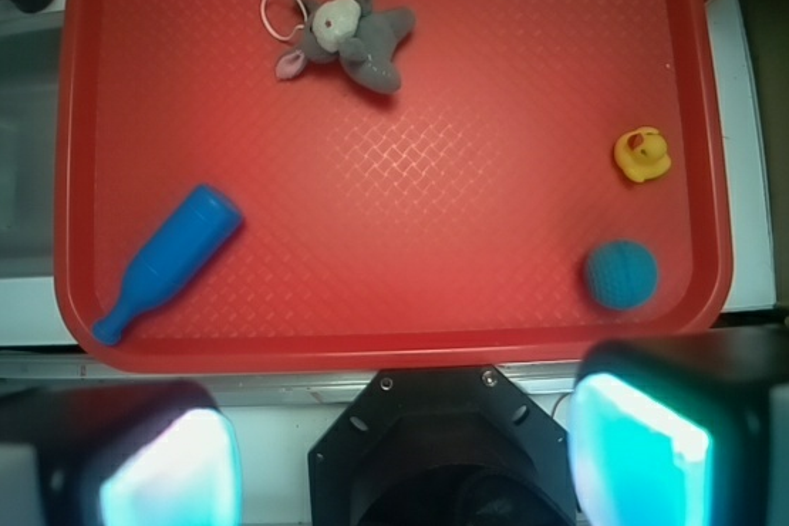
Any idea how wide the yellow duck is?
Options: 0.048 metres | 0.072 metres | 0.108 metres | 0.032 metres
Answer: 0.032 metres
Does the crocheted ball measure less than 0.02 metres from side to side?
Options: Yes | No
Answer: No
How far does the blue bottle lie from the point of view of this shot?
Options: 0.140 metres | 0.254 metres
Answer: 0.254 metres
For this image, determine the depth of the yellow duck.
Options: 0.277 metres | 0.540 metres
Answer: 0.277 metres
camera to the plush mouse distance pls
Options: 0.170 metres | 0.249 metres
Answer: 0.249 metres
